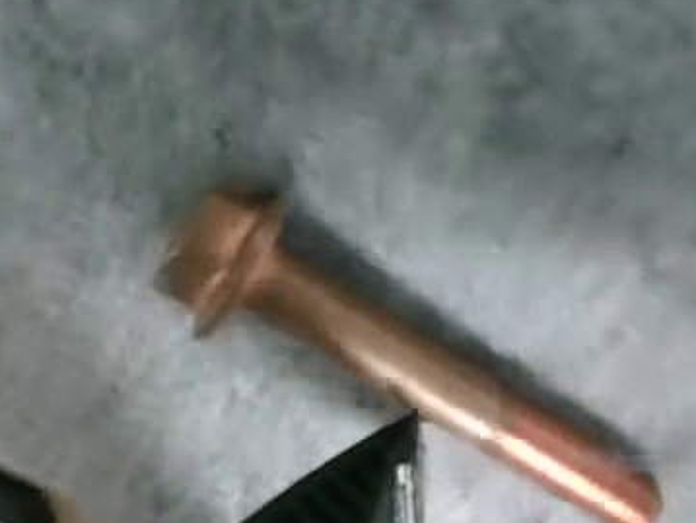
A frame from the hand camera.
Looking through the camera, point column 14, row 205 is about 12.5 centimeters away.
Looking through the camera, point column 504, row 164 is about 10.9 centimeters away.
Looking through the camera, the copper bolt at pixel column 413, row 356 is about 11.9 centimeters away.
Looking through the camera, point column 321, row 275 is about 11.9 centimeters away.
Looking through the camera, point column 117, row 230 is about 12.4 centimeters away.
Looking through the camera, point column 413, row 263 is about 11.6 centimeters away.
